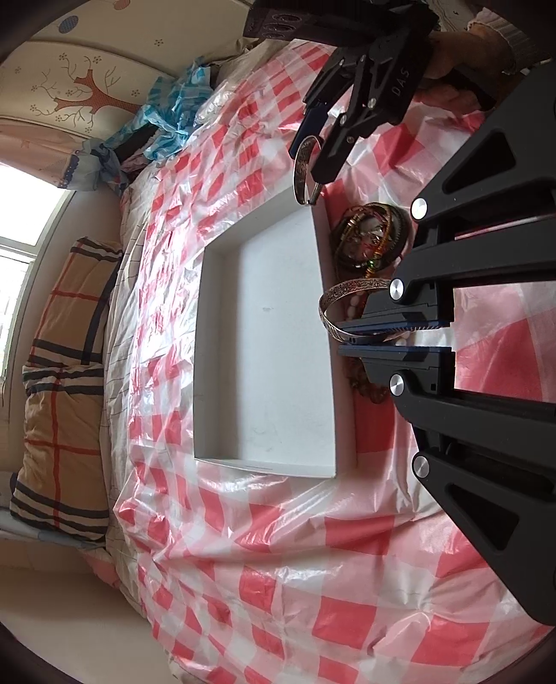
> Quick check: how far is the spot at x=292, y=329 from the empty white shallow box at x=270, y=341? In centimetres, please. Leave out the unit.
3.1
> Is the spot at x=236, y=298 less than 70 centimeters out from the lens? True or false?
true
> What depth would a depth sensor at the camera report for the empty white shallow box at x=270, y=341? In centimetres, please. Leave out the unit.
27.9
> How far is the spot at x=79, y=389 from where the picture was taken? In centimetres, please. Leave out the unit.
69.1
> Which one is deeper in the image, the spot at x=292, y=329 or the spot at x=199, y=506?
spot at x=199, y=506
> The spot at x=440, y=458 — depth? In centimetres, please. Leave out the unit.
5.5
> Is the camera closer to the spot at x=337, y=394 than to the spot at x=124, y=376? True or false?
true
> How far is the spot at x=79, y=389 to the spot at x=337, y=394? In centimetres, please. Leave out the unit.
88.0
